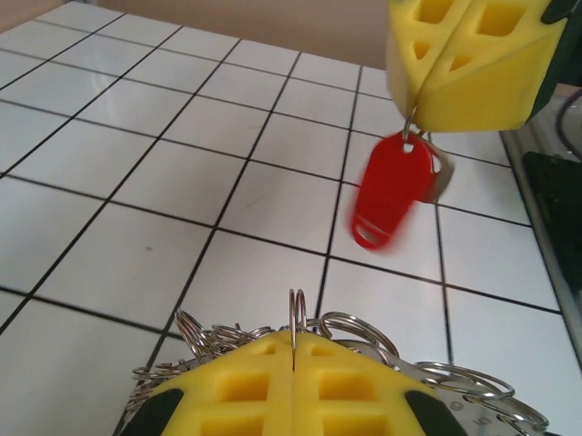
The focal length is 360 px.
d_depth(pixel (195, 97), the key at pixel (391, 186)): 325 mm.
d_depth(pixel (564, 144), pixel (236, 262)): 189 mm.
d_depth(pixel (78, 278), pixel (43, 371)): 45 mm.
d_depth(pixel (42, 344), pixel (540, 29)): 137 mm.
